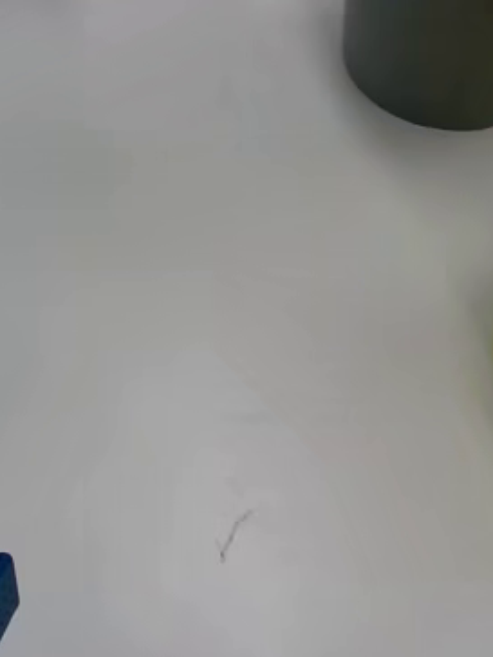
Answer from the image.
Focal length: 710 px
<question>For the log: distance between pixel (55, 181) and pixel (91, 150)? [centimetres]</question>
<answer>That's roughly 3.5 centimetres.</answer>
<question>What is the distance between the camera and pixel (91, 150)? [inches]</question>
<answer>Close to 19.0 inches.</answer>
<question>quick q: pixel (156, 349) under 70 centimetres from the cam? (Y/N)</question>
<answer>Y.</answer>
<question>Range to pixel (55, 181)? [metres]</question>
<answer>Looks like 0.467 metres.</answer>
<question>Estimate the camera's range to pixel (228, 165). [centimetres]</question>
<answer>Somewhere near 48.8 centimetres.</answer>
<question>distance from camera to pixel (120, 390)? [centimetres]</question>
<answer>39.9 centimetres, roughly.</answer>
